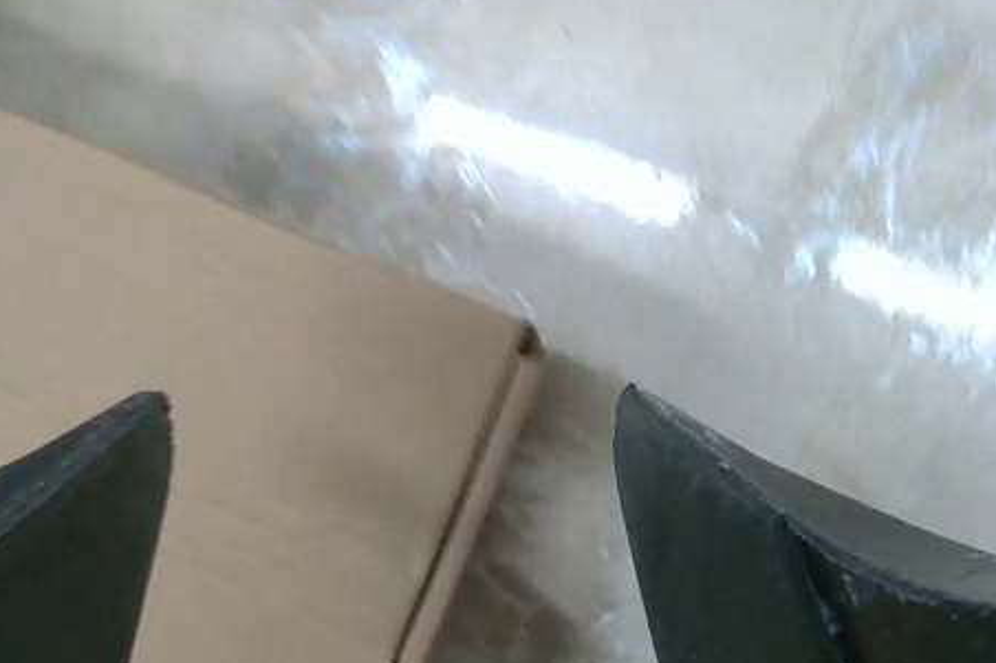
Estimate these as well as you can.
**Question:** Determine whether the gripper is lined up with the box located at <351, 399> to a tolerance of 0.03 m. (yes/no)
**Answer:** No

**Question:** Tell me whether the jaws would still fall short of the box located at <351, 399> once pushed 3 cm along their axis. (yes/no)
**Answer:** Yes

